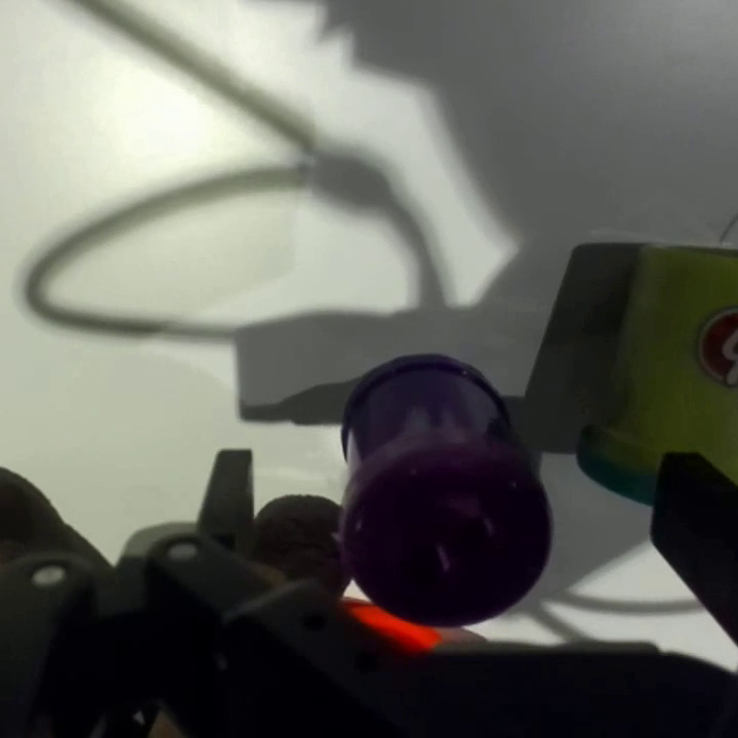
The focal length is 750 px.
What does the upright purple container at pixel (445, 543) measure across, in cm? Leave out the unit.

4.3

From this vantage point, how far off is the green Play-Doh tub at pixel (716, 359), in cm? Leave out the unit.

16.2

